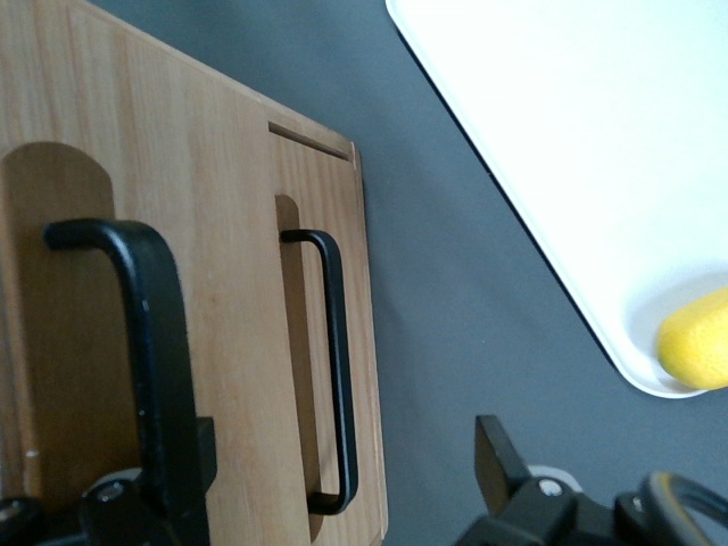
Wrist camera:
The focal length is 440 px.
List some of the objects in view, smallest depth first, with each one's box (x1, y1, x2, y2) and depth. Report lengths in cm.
- wooden cabinet: [0, 0, 387, 546]; 13.9 cm
- yellow lemon: [657, 288, 728, 389]; 25.7 cm
- white tray: [388, 0, 728, 398]; 30.3 cm

